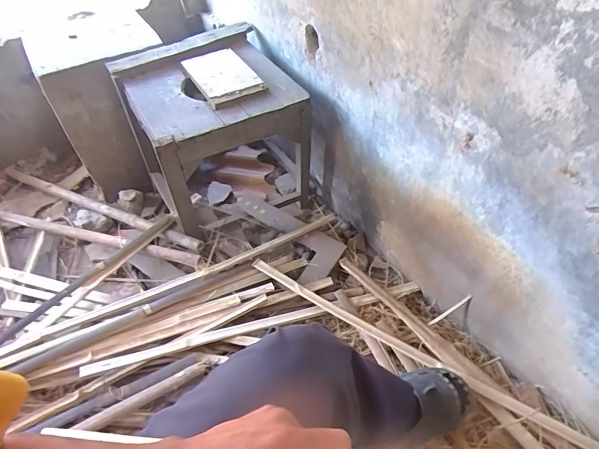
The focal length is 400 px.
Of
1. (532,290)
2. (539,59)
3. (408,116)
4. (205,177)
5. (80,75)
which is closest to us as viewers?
(539,59)

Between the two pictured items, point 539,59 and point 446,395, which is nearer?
point 539,59

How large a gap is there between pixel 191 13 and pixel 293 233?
95.1 cm

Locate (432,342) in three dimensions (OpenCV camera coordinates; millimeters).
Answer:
(318, 282, 973)

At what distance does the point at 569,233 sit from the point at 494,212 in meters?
0.136

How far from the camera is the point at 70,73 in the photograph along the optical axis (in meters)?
1.093

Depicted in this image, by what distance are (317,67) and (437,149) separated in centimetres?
43.0

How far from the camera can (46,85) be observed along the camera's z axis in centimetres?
113.1

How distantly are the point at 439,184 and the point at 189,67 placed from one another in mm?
773

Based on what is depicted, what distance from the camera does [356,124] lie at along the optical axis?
1030 millimetres

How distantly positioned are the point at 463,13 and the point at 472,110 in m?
0.160

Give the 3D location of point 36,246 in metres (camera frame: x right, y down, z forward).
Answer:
(-0.797, 0.067, 1.212)

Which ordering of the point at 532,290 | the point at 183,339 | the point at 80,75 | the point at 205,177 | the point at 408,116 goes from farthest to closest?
the point at 205,177 → the point at 80,75 → the point at 183,339 → the point at 408,116 → the point at 532,290

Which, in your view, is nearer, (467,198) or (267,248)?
(467,198)

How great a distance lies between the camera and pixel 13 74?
1.299 meters

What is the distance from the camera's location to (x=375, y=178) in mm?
1078

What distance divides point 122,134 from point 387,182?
0.827 m

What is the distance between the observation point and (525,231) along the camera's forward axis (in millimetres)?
730

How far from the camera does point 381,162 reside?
1.005 metres

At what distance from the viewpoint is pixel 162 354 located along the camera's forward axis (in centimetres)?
95.4

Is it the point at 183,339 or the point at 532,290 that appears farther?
the point at 183,339

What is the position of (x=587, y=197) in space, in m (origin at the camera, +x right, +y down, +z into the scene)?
(0.429, -0.041, 0.603)

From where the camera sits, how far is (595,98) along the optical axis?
53.1 cm
